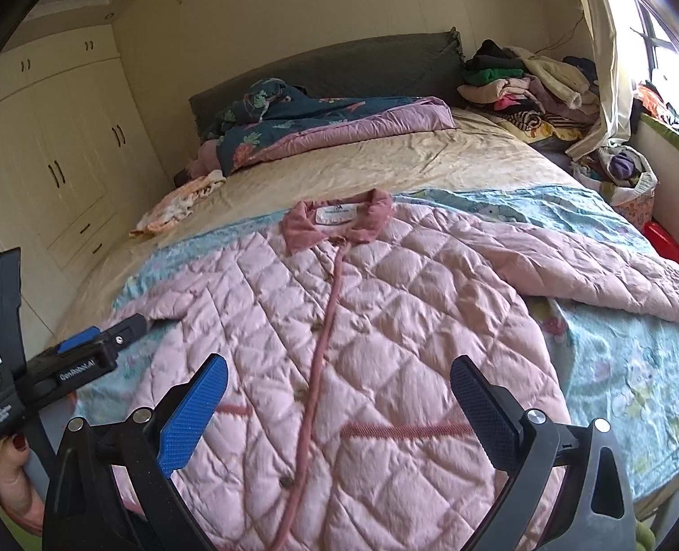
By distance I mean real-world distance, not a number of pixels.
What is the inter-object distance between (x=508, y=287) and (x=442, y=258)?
0.111 meters

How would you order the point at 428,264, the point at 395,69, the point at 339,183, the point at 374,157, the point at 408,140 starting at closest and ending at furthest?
the point at 428,264 < the point at 339,183 < the point at 374,157 < the point at 408,140 < the point at 395,69

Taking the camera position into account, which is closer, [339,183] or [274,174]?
[339,183]

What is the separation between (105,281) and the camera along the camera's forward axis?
0.782 m

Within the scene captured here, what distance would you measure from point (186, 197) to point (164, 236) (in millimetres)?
293

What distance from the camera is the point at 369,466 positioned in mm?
195

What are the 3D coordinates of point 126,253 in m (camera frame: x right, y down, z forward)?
(-0.913, -0.099, 0.918)

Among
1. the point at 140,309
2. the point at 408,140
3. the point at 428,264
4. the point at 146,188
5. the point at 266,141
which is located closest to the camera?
the point at 428,264

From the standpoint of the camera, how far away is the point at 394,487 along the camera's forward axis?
0.578 feet

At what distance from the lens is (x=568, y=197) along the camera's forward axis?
47.2 cm

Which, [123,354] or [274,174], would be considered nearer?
[123,354]

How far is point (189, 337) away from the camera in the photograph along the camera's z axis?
37.9 centimetres

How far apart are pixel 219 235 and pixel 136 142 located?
2.415 metres

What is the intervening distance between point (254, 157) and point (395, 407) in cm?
133.3

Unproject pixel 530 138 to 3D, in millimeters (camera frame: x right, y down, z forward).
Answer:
(1082, -786, 1132)

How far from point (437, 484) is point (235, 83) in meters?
2.425

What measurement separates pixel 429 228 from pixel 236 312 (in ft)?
1.159

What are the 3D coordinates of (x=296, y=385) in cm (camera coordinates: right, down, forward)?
(-4.7, 12.1, 28.4)

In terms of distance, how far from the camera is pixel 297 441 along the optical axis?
0.232 meters

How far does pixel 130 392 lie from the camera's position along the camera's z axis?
0.334m

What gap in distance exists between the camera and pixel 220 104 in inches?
67.13

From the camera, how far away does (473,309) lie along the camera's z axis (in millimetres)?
296

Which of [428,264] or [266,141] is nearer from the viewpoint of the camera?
[428,264]
